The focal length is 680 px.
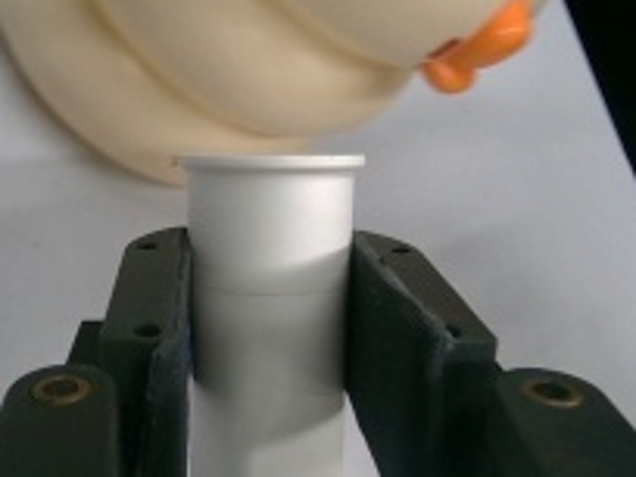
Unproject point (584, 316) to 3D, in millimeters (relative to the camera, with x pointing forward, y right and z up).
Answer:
(352, 129, -39)

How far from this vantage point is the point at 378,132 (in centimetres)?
26.6

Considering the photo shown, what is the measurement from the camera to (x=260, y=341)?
8.4 centimetres

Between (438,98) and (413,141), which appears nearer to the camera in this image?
(413,141)

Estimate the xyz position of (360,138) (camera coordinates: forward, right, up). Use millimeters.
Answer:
(255, 14, 36)

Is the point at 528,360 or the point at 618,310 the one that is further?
the point at 618,310

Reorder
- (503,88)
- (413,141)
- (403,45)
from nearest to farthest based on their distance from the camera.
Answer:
(403,45) < (413,141) < (503,88)

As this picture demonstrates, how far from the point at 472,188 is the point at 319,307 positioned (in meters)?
0.235

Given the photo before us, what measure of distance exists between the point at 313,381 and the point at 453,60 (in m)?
0.070

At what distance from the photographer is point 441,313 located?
7.1 cm

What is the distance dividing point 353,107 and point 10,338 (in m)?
0.087

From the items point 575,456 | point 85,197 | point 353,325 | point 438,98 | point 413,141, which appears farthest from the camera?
point 438,98

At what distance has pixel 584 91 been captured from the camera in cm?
45.6

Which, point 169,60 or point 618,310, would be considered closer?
point 169,60

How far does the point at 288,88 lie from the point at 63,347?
7.3 cm

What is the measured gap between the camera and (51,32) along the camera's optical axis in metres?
0.139

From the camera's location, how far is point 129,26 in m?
0.130

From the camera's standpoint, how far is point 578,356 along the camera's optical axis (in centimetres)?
33.4

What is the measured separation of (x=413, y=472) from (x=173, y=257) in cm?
3.8

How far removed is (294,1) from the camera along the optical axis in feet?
0.385

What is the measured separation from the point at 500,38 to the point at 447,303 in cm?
7.2

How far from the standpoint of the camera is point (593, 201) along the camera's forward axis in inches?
16.13

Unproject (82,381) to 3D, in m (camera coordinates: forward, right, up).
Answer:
(0.060, -0.022, -0.013)
